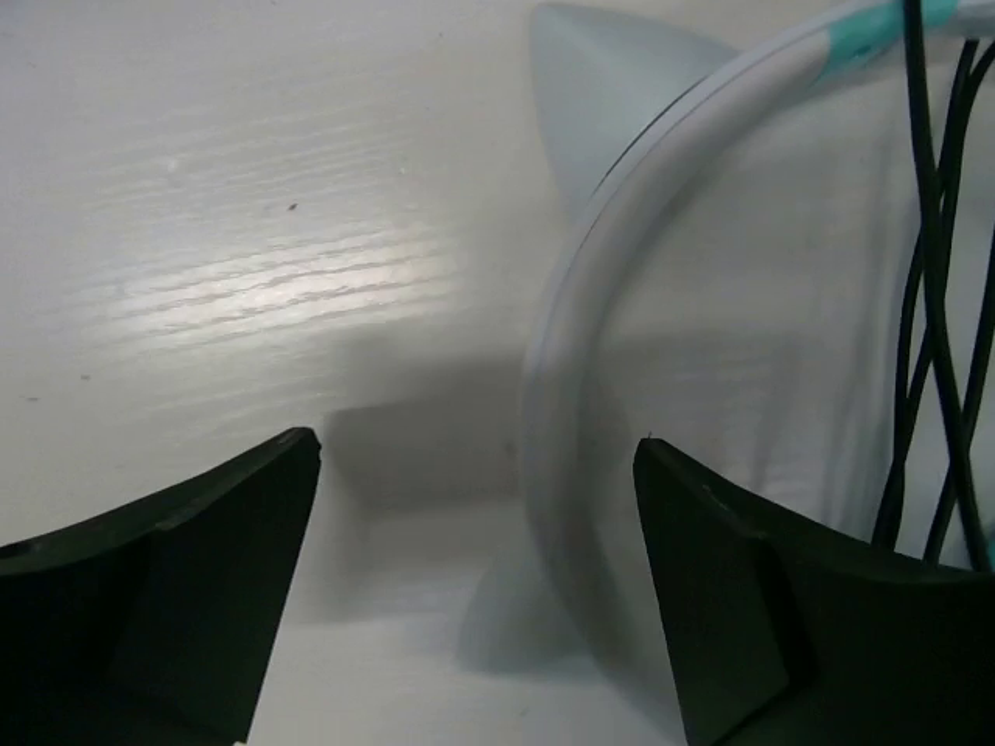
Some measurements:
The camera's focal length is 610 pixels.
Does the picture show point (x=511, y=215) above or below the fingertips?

above

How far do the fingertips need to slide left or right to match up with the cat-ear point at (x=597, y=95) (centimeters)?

3.0 to the right

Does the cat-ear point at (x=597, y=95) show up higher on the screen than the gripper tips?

yes

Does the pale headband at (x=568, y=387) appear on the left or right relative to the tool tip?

right

